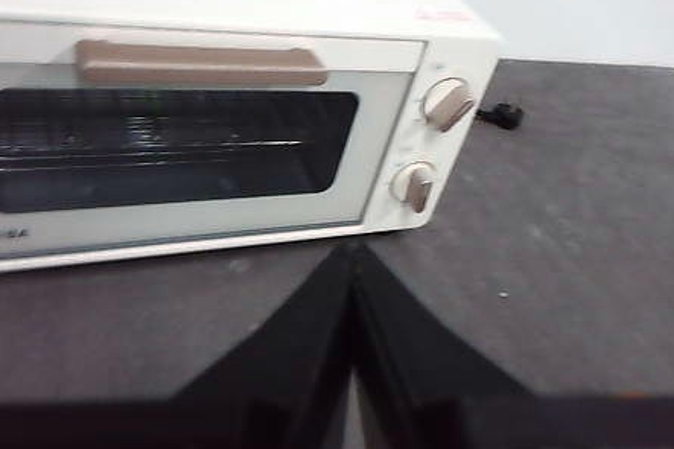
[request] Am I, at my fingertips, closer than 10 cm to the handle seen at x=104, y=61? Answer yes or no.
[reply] No
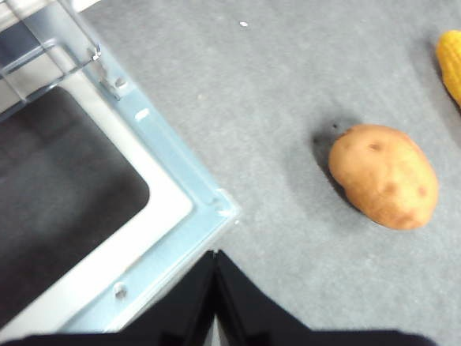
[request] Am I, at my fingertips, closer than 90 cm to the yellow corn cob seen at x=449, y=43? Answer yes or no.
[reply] Yes
